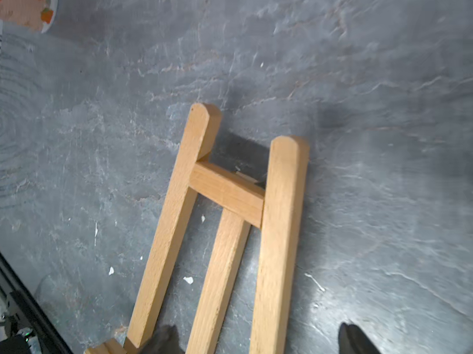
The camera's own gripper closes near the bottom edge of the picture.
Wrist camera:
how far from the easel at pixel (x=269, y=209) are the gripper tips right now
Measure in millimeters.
82 millimeters
